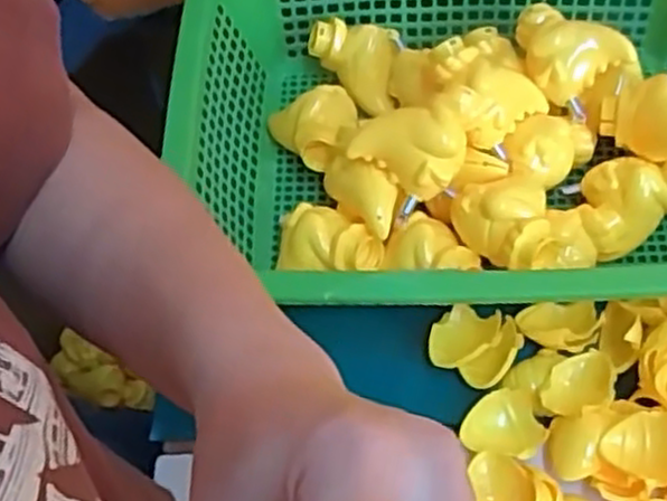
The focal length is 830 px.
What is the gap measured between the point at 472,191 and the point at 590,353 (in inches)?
4.42

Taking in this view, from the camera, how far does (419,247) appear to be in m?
0.480

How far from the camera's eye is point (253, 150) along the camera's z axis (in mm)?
550

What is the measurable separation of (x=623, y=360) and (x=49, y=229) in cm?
30.4

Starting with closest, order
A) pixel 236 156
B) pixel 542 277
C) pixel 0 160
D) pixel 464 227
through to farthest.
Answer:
pixel 0 160
pixel 542 277
pixel 464 227
pixel 236 156

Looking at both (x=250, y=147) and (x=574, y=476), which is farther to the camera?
(x=250, y=147)

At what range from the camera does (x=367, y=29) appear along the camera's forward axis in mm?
547

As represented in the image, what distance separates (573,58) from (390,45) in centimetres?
12.0

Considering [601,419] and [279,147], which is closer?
[601,419]

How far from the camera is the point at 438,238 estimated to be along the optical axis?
47.4 cm

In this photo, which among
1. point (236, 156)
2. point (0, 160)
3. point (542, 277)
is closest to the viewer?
point (0, 160)

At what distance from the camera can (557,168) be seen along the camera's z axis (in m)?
0.496

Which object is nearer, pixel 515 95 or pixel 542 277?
pixel 542 277

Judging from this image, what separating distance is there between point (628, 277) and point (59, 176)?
10.48 inches

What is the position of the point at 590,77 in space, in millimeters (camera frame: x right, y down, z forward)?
(158, -107, 500)

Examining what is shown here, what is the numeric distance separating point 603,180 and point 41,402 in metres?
0.342

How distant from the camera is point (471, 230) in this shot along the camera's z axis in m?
0.454

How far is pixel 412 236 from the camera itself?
0.479 metres

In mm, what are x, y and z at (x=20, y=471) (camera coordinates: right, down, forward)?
(-92, 65, 252)

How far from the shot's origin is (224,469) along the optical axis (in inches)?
8.37

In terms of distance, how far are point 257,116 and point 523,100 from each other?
0.582 ft

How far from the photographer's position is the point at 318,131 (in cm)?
50.7

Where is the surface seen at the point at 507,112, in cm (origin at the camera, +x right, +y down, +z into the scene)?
(10.5, -8.4, 49.4)
